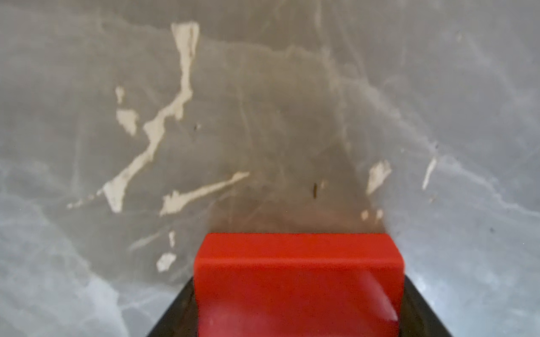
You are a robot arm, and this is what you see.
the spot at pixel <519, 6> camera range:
2.7 inches
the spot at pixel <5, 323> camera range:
4.3 inches
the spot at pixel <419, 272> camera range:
3.8 inches
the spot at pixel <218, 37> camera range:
3.0 inches
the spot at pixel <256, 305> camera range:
3.3 inches
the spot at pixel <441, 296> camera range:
3.9 inches
